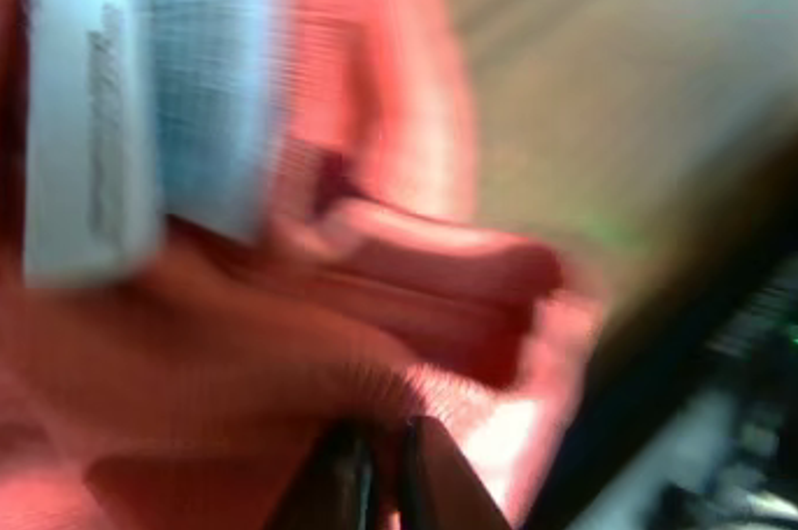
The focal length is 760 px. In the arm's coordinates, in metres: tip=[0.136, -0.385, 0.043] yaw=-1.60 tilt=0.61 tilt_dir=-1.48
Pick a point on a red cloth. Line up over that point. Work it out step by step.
Red cloth: at (57, 438)
Going straight down, the gripper lands at: (251, 322)
Offset right in the picture ~ -0.029 m
Offset up in the picture ~ -0.021 m
Picture right, in the arm's axes = (cos(yaw), sin(yaw)) = (cos(-1.60), sin(-1.60)) = (-0.029, -1.000)
Picture up, in the arm's axes = (-sin(yaw), cos(yaw)) = (1.000, -0.029)
Move = offset right * picture right + offset up * picture up = -0.029 * (-0.029, -1.000) + (-0.021) * (1.000, -0.029) = (-0.020, 0.030) m
New position = tip + move = (0.136, -0.385) + (-0.020, 0.030) = (0.116, -0.355) m
Length of the move = sqrt((-0.020)**2 + 0.030**2) = 0.036 m
Lined up before the move (within 0.02 m)? 0.036 >= 0.02, so no
